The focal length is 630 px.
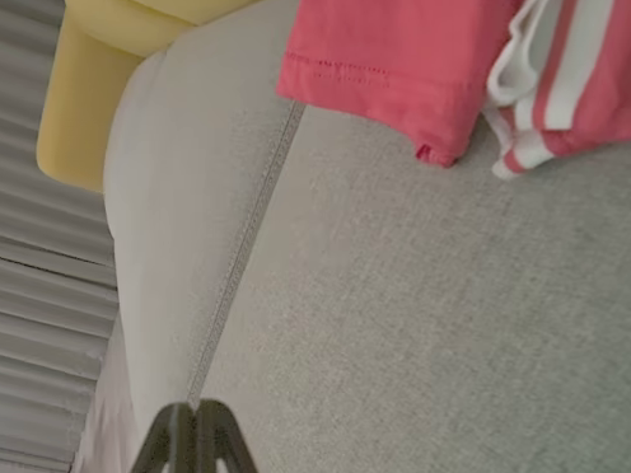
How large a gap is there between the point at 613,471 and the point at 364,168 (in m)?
0.17

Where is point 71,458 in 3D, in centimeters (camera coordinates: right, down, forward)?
(-162.8, 147.5, 387.0)

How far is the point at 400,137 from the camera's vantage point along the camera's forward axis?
26.8 cm

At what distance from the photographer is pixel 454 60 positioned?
0.631ft

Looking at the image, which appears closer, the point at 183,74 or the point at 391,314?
the point at 391,314

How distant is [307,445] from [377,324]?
57 millimetres

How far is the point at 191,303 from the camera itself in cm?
63.1

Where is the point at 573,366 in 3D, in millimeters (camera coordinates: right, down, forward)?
(60, 31, 158)

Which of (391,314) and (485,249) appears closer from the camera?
(485,249)

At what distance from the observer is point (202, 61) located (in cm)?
96.3

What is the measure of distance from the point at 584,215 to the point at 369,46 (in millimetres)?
103

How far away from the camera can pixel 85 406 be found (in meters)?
3.84

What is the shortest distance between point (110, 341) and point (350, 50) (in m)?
3.83

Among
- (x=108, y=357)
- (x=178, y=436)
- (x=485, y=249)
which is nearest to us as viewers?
(x=178, y=436)

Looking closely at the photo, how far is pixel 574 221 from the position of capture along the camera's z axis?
17.5 cm

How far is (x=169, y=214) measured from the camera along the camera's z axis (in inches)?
31.57

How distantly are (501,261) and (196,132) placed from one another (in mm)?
642

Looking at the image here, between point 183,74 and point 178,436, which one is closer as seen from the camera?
point 178,436

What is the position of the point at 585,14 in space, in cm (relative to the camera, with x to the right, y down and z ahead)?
(5.9, -4.8, 16.6)

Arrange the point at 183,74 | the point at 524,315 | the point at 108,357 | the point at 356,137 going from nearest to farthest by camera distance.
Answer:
the point at 524,315, the point at 356,137, the point at 183,74, the point at 108,357

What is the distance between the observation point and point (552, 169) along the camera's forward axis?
188mm

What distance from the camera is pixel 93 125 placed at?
8.881 ft

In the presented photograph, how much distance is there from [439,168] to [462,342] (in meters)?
0.07
